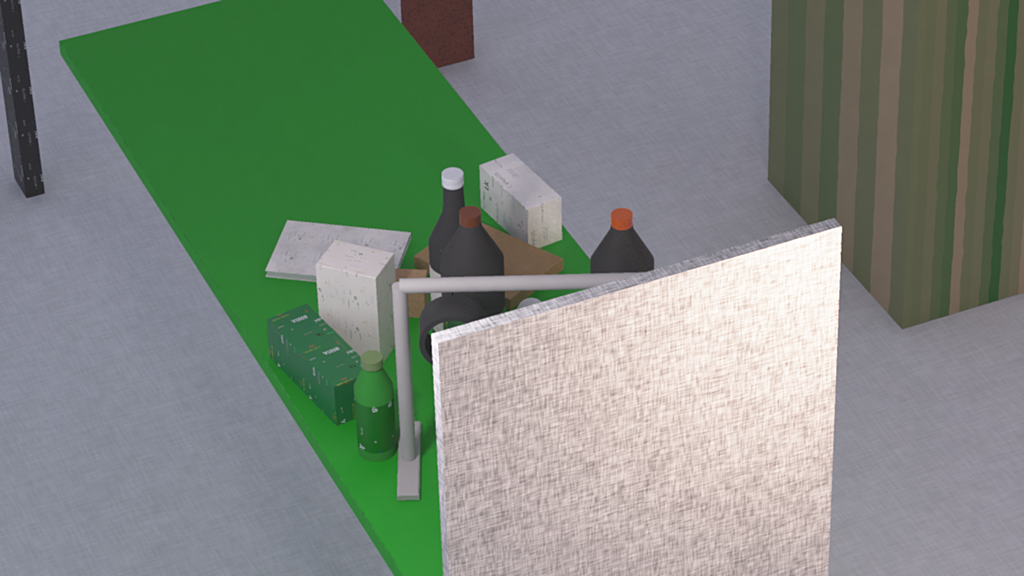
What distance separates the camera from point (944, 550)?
6.03 meters

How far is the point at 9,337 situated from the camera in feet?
21.62

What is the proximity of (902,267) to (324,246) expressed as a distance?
1603 millimetres

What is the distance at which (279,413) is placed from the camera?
6384 mm

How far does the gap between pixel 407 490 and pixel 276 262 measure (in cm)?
57.3

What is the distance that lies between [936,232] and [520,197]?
1.47m

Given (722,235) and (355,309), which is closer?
(355,309)

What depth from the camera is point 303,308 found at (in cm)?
498.9

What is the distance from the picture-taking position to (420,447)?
482.8cm

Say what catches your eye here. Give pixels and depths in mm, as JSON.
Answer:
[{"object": "bottle", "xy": [374, 409], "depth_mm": 4763}]

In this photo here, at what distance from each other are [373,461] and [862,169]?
194.5 cm

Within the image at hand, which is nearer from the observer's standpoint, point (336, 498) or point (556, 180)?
point (336, 498)

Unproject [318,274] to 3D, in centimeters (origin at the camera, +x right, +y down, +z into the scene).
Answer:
(-27.3, -1.9, 493.5)

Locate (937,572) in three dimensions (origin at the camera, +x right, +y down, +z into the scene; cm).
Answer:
(72.9, 48.8, 598.7)

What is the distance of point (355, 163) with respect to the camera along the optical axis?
540.5 centimetres

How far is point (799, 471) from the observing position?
179.08 inches

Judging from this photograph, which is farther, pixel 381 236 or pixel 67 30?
pixel 67 30

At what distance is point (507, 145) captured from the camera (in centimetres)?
706.6
